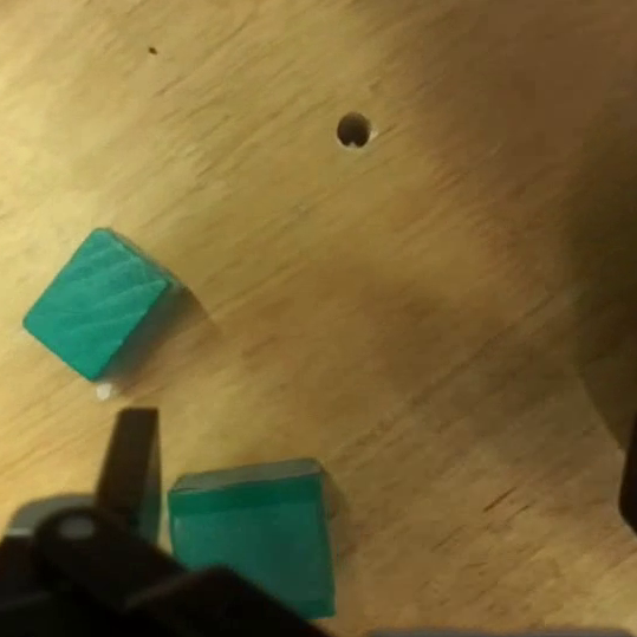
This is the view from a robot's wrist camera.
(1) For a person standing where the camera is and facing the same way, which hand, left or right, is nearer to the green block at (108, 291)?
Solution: Left.
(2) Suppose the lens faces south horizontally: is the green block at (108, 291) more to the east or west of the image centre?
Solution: East.
